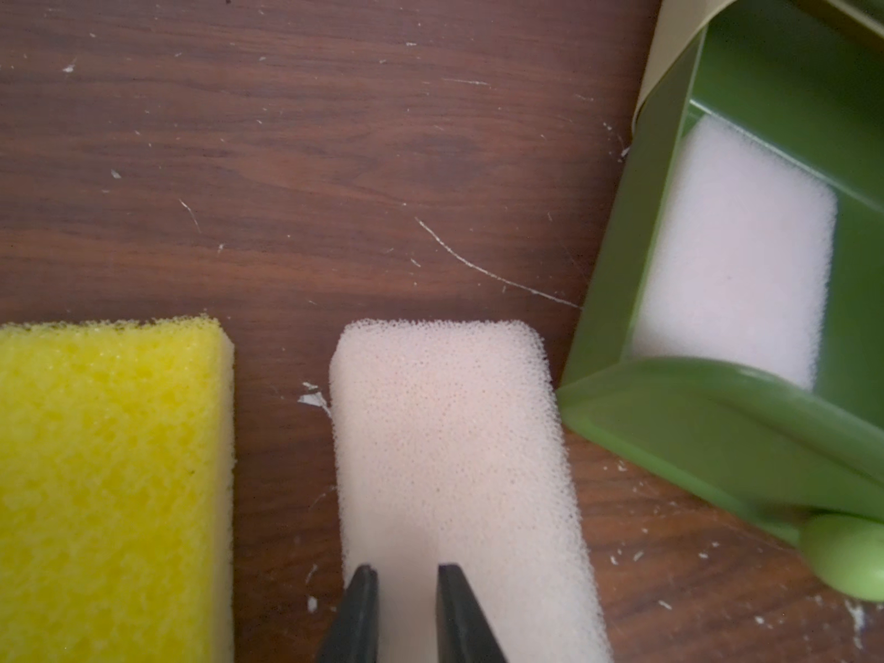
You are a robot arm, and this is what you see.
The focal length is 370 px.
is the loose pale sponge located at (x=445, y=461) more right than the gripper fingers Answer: yes
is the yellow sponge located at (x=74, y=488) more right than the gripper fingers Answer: no
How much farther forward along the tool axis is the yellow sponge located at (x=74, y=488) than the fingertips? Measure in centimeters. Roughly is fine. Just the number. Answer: 1
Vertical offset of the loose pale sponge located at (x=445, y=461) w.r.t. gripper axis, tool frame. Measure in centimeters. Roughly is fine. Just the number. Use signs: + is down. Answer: -1
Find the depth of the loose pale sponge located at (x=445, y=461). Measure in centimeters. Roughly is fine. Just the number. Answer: 11
